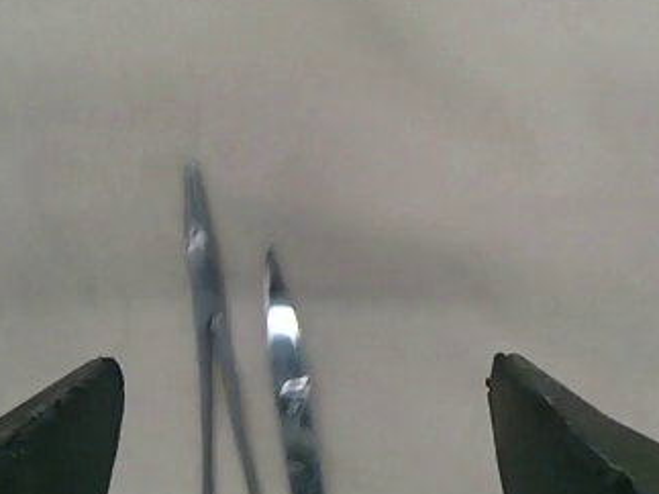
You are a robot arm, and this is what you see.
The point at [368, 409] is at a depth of 23.7 cm.
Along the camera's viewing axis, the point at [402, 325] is 23.1 cm out.
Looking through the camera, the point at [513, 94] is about 21.4 cm away.
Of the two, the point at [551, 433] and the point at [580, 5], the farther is the point at [580, 5].
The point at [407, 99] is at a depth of 21.6 cm.
